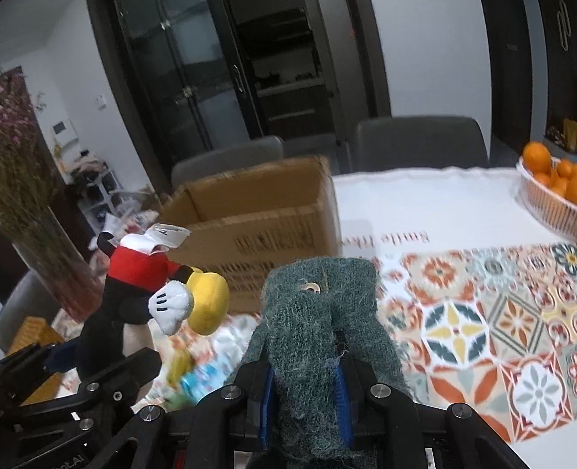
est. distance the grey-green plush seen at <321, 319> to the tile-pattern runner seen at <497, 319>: 29cm.
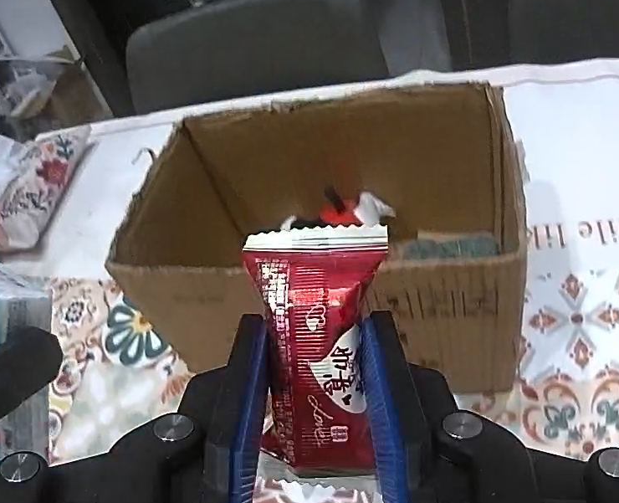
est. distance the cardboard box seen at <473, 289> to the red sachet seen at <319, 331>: 14cm.
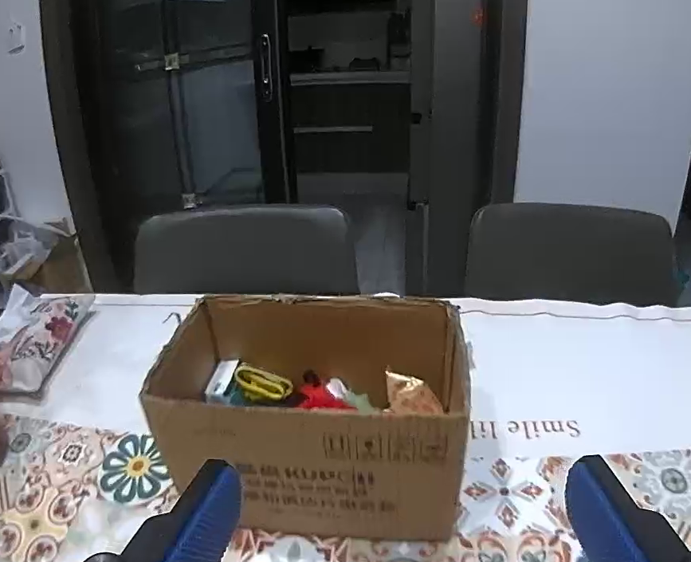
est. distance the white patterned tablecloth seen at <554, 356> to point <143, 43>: 159cm.
